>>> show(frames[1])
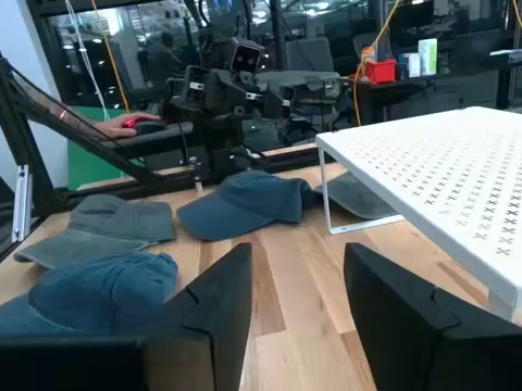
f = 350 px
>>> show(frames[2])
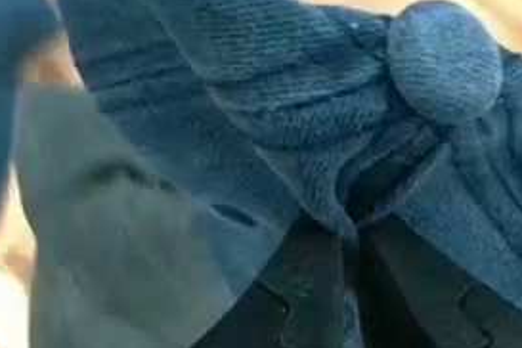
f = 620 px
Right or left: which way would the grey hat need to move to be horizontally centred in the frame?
right

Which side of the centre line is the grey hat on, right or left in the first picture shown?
right

